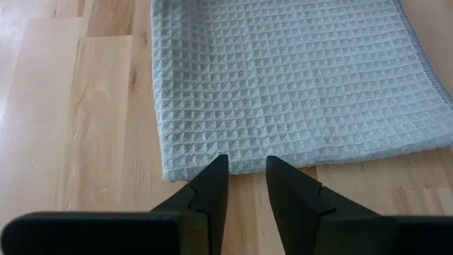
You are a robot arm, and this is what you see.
What is the projected distance from the fingertips to the cloth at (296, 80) along the approach direction? Reply in plain English.
=> Along the tool axis, the cloth sits beyond the tool tip by 3 inches.
In order to align with the cloth, should the arm translate left or right? Reply in plain English.
=> To grasp the cloth, the jaws have to slide right.
